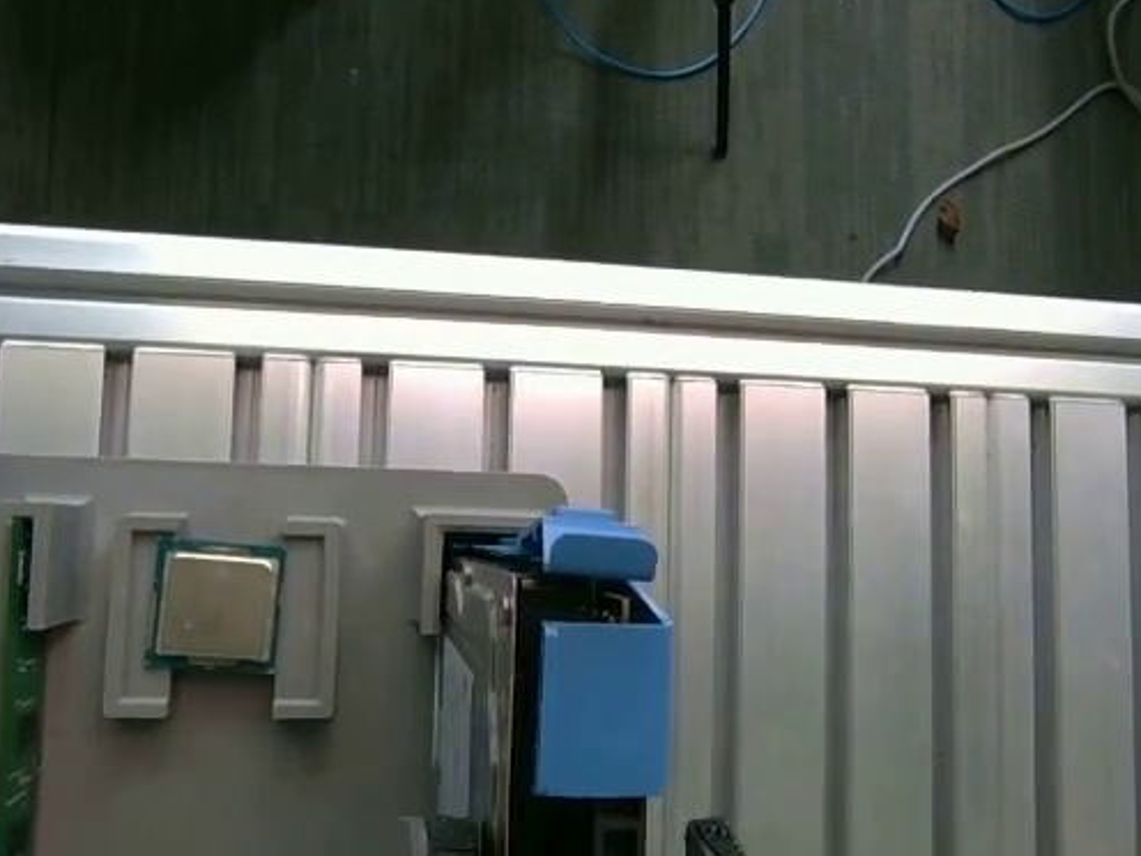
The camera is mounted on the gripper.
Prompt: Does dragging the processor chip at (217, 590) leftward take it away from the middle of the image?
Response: Yes

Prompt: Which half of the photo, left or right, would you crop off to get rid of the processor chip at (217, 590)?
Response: Left

